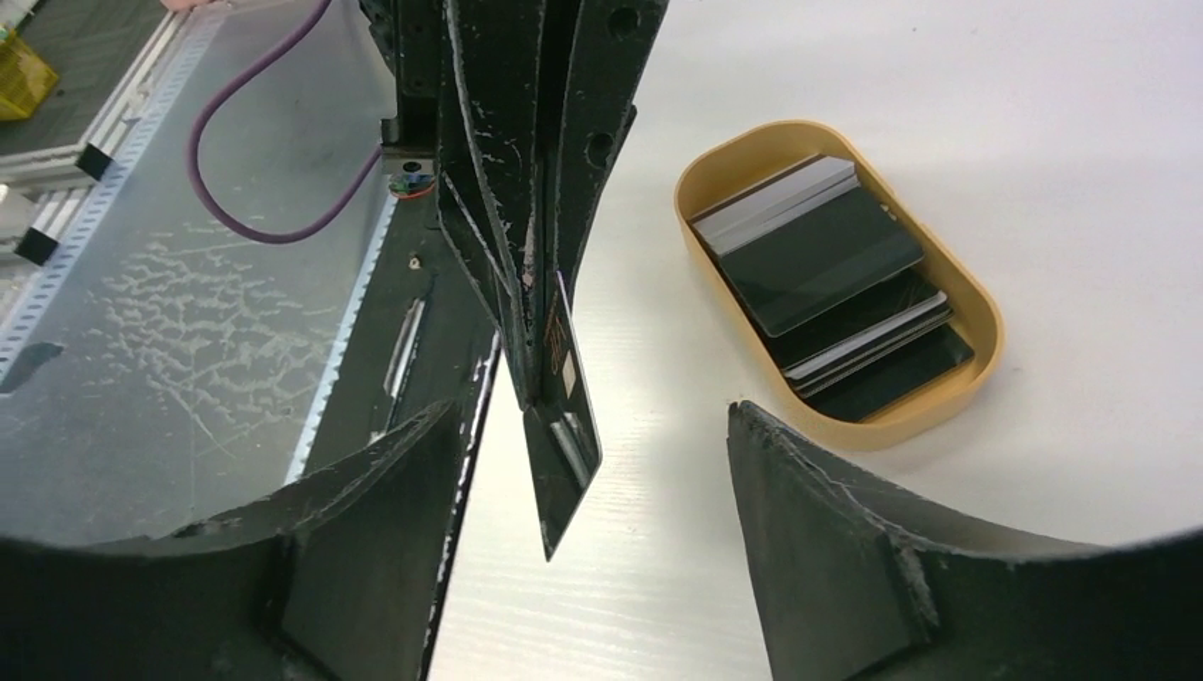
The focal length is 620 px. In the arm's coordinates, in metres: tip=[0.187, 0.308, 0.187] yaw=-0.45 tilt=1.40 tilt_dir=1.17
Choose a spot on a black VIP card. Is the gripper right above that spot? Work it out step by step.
Black VIP card: pixel (841, 248)
Going straight down, the gripper lands at: (690, 547)
Offset right in the image ≈ 0.091 m
Offset up in the image ≈ 0.133 m
Image right, in the arm's axes = (cos(yaw), sin(yaw)) = (cos(-0.45), sin(-0.45)) = (0.900, -0.435)
Image up, in the arm's axes = (-sin(yaw), cos(yaw)) = (0.435, 0.900)
Move = offset right × image right + offset up × image up = 0.091 × (0.900, -0.435) + 0.133 × (0.435, 0.900) = (0.140, 0.080) m
New position = tip + move = (0.187, 0.308) + (0.140, 0.080) = (0.327, 0.388) m
Distance to move = √(0.140² + 0.080²) = 0.161 m
Lined up (within 0.02 m)? 0.161 ≥ 0.02, so no
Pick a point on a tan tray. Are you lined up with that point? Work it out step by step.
Tan tray: pixel (766, 149)
Going straight down, the gripper lands at: (690, 547)
Offset right in the image ≈ 0.065 m
Offset up in the image ≈ 0.217 m
Image right, in the arm's axes = (cos(yaw), sin(yaw)) = (cos(-0.45), sin(-0.45)) = (0.900, -0.435)
Image up, in the arm's axes = (-sin(yaw), cos(yaw)) = (0.435, 0.900)
Move = offset right × image right + offset up × image up = 0.065 × (0.900, -0.435) + 0.217 × (0.435, 0.900) = (0.153, 0.167) m
New position = tip + move = (0.187, 0.308) + (0.153, 0.167) = (0.340, 0.475) m
Distance to move = √(0.153² + 0.167²) = 0.226 m
Lined up (within 0.02 m)? 0.226 ≥ 0.02, so no
